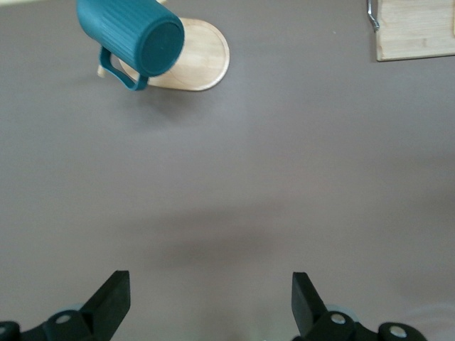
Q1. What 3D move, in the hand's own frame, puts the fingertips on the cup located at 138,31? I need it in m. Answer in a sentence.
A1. Using the gripper's own axes, the move from the fingertips to the cup located at 138,31 is 0.093 m to the left, 0.209 m up and 0.163 m forward.

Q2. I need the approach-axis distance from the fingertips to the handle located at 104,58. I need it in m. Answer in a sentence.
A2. Along the tool axis, the handle located at 104,58 sits beyond the tool tip by 0.252 m.

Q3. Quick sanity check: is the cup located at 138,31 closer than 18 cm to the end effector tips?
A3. No.

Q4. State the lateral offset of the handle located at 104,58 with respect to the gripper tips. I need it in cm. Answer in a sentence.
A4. The sideways correction needed to align the end effector with the handle located at 104,58 is 17.2 cm to the left.

